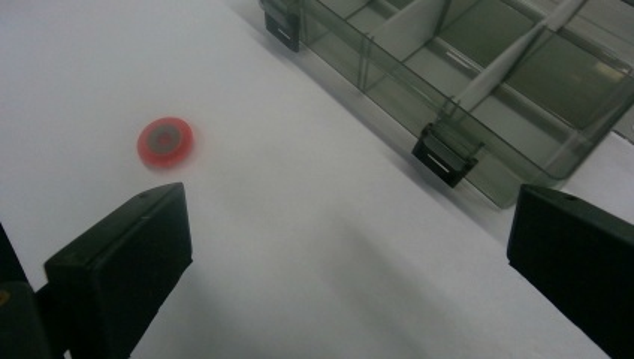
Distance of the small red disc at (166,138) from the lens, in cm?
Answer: About 17.0 cm.
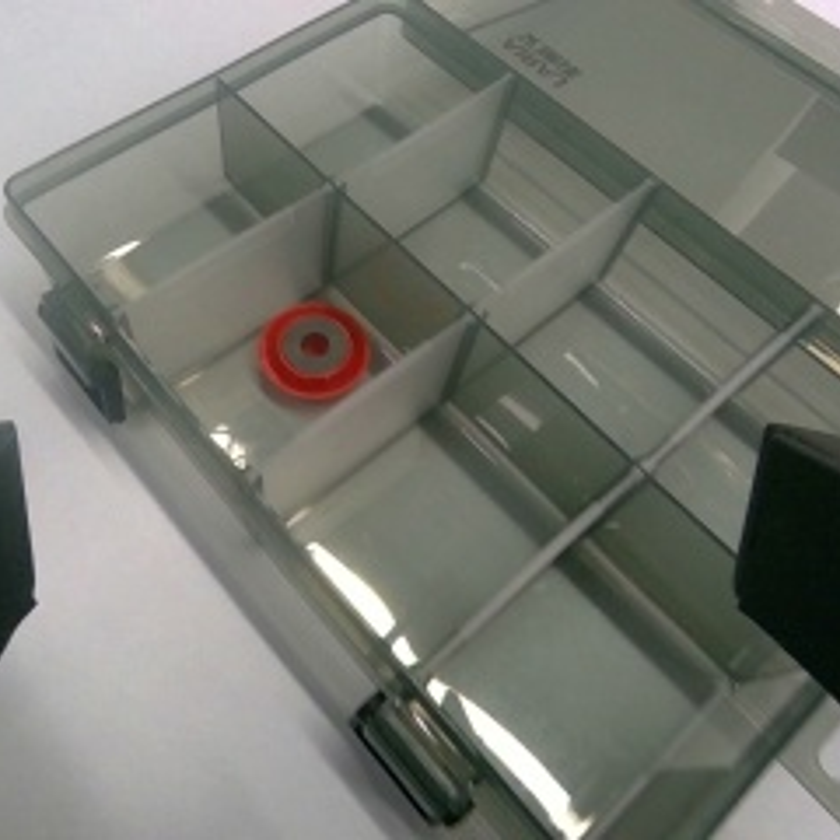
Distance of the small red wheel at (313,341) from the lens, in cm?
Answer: About 20.5 cm.
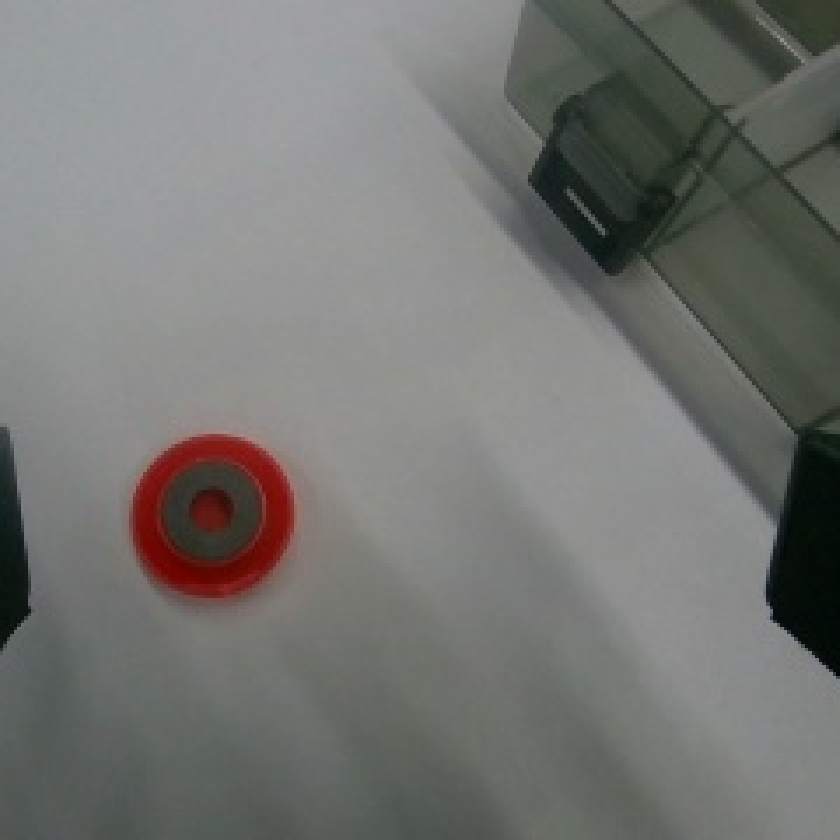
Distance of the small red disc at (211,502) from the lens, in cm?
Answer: About 13.7 cm.
